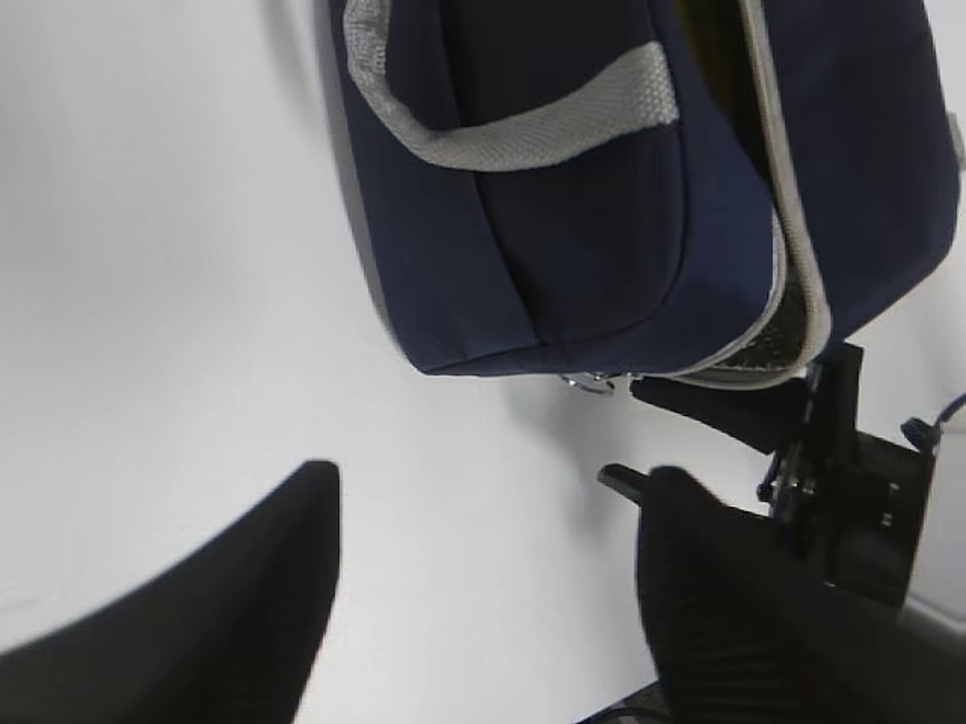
how far left or right do the fingers have to go to be in line with the grey strap handle
(A) right: 32 millimeters
(B) left: 32 millimeters
=> A
What left-right shift would put the TCP in line with the navy fabric at (x=877, y=169)?
(A) left: 117 millimeters
(B) right: 117 millimeters
=> B
